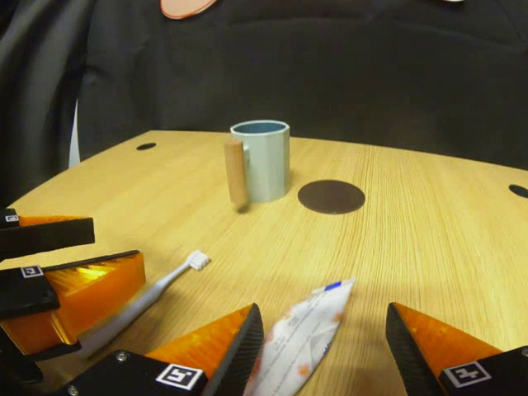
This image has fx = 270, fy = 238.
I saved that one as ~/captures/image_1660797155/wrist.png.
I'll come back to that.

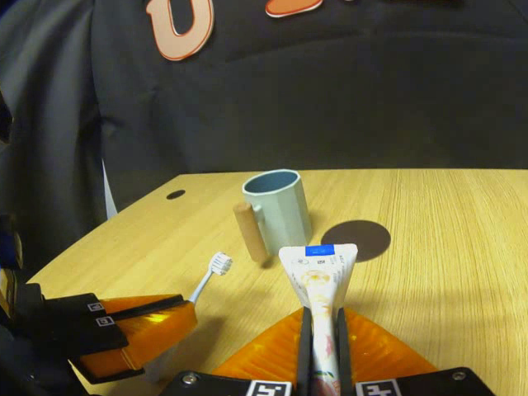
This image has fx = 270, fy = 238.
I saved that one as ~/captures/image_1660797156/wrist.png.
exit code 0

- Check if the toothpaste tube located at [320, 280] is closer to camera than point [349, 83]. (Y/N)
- Y
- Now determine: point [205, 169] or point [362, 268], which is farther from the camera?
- point [205, 169]
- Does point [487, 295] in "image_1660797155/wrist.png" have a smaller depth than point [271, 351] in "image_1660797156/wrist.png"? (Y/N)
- N
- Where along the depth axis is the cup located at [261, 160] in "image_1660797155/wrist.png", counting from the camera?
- 12.2in
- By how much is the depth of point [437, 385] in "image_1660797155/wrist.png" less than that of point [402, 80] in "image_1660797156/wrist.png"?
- 12.2in
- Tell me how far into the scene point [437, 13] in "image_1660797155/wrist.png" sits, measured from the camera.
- 10.9in
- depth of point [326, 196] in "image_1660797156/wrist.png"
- 17.5in
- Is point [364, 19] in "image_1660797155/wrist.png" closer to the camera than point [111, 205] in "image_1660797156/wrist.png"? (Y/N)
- Y
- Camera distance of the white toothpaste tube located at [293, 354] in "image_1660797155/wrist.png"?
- 5.6in
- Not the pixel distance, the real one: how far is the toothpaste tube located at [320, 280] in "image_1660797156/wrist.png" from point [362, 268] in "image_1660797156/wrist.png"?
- 6.1in
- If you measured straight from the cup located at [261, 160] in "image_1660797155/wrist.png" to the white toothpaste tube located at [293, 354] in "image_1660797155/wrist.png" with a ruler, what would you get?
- 9.3in
